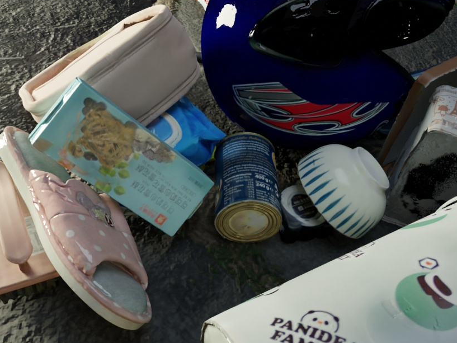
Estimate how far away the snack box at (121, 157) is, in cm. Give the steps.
Opposite edges: (51, 107), (193, 214)
Real size ≈ 18.0 cm
Size in the image = √((193 − 51)² + (214 − 107)²) = 178 px
Focal length ≈ 510 px
Depth = focal length × real size ÷ size in the image = 510 × 18.0 ÷ 178 = 51.6 cm
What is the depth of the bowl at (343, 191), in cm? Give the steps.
Opposite edges: (317, 148), (375, 225)
Real size ≈ 11.3 cm
Size in the image = √((375 − 317)² + (225 − 148)²) = 96 px
Depth = focal length × real size ÷ size in the image = 510 × 11.3 ÷ 96 = 60.0 cm
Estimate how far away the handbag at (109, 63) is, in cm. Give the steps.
Opposite edges: (34, 120), (184, 27)
Real size ≈ 21.5 cm
Size in the image = √((184 − 34)² + (120 − 27)²) = 176 px
Depth = focal length × real size ÷ size in the image = 510 × 21.5 ÷ 176 = 62.3 cm
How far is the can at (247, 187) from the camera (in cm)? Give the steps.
Opposite edges: (247, 132), (247, 242)
Real size ≈ 12.8 cm
Size in the image = 242 − 132 = 110 px
Depth = focal length × real size ÷ size in the image = 510 × 12.8 ÷ 110 = 59.3 cm
